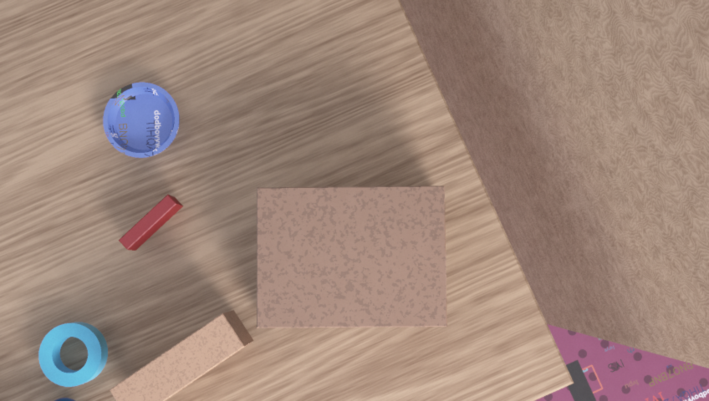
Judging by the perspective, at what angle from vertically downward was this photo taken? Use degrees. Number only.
5
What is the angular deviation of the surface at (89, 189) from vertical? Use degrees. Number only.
90
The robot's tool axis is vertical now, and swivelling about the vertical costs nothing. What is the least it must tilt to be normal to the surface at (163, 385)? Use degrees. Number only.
0
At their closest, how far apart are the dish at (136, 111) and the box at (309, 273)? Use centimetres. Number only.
9.8
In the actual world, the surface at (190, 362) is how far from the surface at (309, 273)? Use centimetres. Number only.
12.5
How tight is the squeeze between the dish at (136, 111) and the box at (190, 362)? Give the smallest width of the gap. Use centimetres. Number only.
15.8
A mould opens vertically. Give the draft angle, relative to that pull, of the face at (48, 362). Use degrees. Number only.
89
